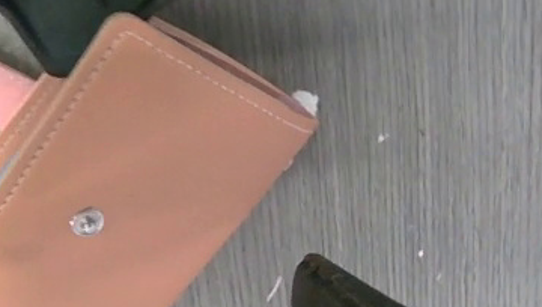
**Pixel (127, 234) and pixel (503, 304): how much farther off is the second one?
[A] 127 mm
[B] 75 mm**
[B] 75 mm

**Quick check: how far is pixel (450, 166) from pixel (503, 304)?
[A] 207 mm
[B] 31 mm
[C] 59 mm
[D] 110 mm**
[C] 59 mm

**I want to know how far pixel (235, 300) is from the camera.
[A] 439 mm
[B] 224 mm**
[B] 224 mm

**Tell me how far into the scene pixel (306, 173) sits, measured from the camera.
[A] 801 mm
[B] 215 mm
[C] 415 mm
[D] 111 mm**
[B] 215 mm

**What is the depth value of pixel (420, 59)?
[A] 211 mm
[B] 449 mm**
[A] 211 mm

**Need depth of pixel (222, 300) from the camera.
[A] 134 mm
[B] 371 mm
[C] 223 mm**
[C] 223 mm

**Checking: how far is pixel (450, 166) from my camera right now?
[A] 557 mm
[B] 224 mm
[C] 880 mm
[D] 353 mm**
[B] 224 mm

